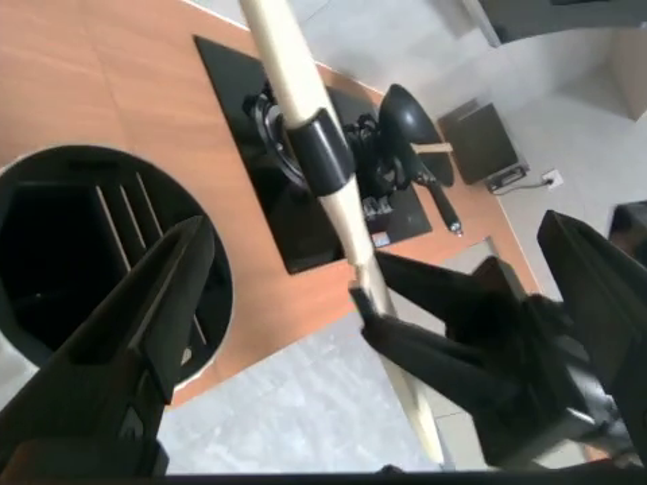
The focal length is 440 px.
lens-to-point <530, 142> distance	2.1 meters.
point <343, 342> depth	1.8 meters.
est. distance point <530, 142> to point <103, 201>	2.3 meters.
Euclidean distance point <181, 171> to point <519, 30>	0.9 meters.
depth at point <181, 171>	0.6 meters.
